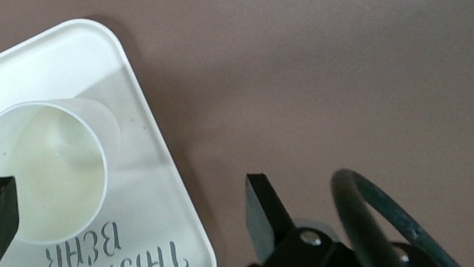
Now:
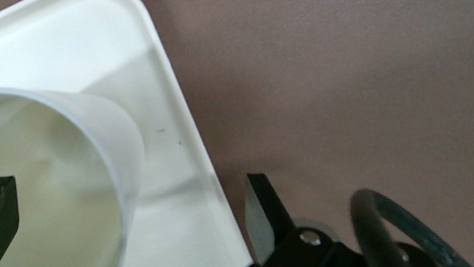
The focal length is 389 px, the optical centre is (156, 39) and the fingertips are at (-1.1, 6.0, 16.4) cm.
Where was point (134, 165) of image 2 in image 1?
[113, 146]
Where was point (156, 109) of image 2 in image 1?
[128, 106]
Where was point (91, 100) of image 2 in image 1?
[84, 102]
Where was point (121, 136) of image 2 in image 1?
[105, 125]
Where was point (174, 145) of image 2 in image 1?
[141, 129]
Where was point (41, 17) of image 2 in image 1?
[46, 47]
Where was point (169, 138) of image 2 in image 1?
[137, 125]
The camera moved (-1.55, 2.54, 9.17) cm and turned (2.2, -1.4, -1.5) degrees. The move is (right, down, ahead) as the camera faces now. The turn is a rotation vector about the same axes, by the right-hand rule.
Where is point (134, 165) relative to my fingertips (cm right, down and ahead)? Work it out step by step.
In image 1: (113, 146)
Lens distortion: small
With the camera's turn undone = (113, 146) rotated by (-2.2, 1.4, 1.5) degrees = (119, 161)
Shift in x = 119 - 134 = -15 px
Pixels from centre = 119 - 156 = -37 px
Depth = (focal length · move right - pixels from centre · move ahead) / shift = (389 · (-1.55) - (-37) · 9.17) / (-15) = (-602.95 - (-339.29)) / (-15) = -263.66 / (-15) = 17.6 cm
Right of the camera = (x - centre x) · depth / focal length = (134 - 156) · 17.6 / 389 = -1.0 cm
Down from the camera = (y - centre y) · depth / focal length = (165 - 39) · 17.6 / 389 = 5.7 cm
Offset = (right, down, depth) - fingertips = (-1.0, 5.7, 17.6) - (-1.1, 6.0, 16.4) = (0.1, -0.3, 1.2) cm
Would closing now pinch that exact spot? maybe
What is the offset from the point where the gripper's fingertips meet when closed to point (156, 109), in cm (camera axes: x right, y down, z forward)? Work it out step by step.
In image 1: (128, 106)
Lens distortion: small
With the camera's turn undone = (128, 106) rotated by (-2.2, 1.4, 1.5) degrees = (135, 121)
Shift in x = 135 - 156 = -21 px
Pixels from centre = 135 - 156 = -21 px
Depth = (focal length · move right - pixels from centre · move ahead) / shift = (389 · (-1.55) - (-21) · 9.17) / (-21) = (-602.95 - (-192.57)) / (-21) = -410.38 / (-21) = 19.5 cm
Right of the camera = (x - centre x) · depth / focal length = (156 - 156) · 19.5 / 389 = 0.0 cm
Down from the camera = (y - centre y) · depth / focal length = (109 - 39) · 19.5 / 389 = 3.5 cm
Offset = (right, down, depth) - fingertips = (0.0, 3.5, 19.5) - (-1.1, 6.0, 16.4) = (1.1, -2.5, 3.1) cm
Would closing now pinch that exact spot? no
